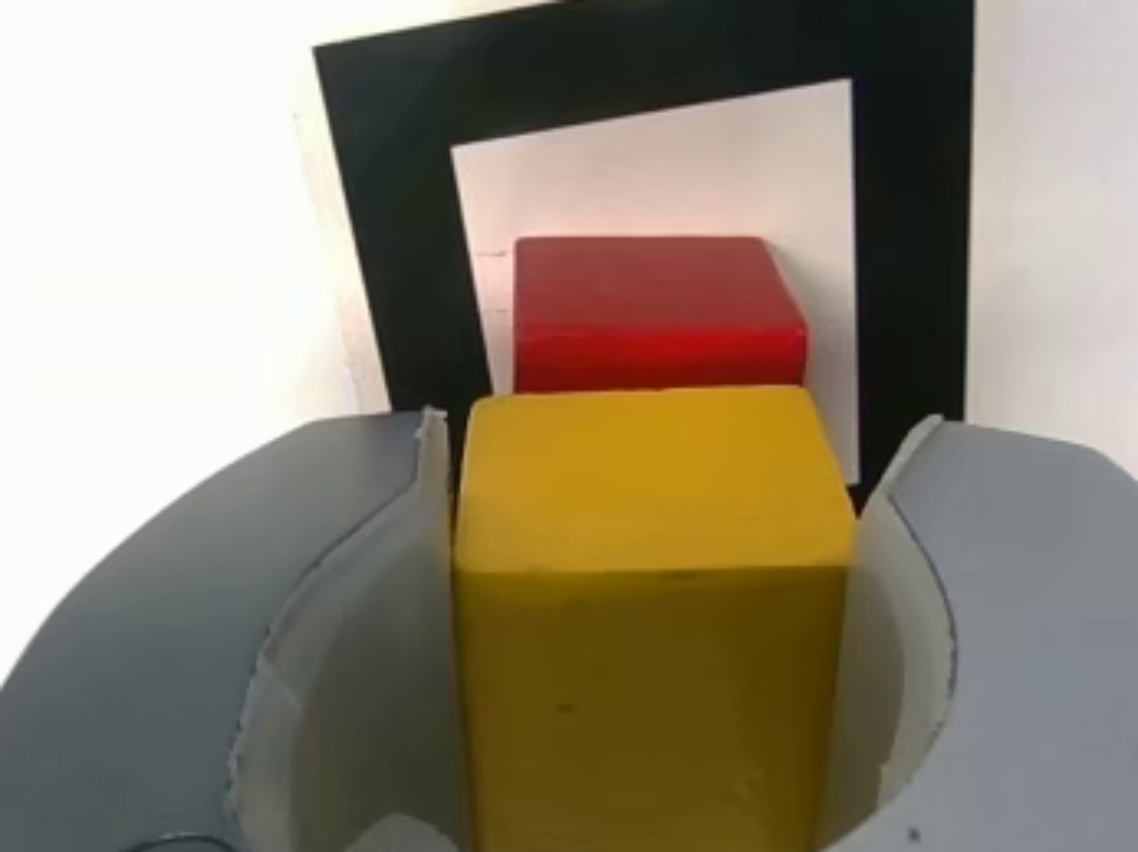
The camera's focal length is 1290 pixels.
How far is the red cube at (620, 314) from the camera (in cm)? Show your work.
True size ≈ 3.9 cm
Edge pixels: (514, 314), (800, 314)
Apparent size = 800 - 514 = 286 px
Distance = focal length * true size / apparent size = 1290 * 3.9 / 286 = 17.6 cm
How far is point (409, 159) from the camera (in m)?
0.202
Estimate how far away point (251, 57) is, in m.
0.195
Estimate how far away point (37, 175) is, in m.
0.206
